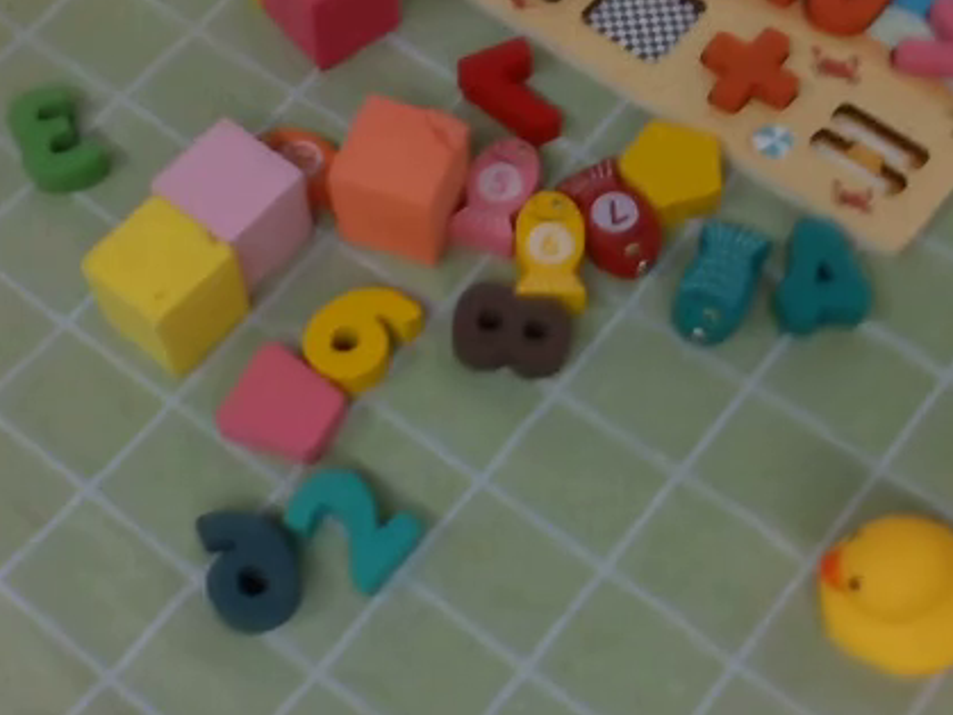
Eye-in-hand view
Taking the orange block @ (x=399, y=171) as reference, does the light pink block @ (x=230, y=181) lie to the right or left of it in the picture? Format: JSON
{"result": "left"}
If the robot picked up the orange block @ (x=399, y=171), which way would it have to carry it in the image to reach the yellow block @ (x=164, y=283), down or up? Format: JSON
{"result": "down"}
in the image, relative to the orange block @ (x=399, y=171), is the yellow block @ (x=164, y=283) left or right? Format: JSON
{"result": "left"}
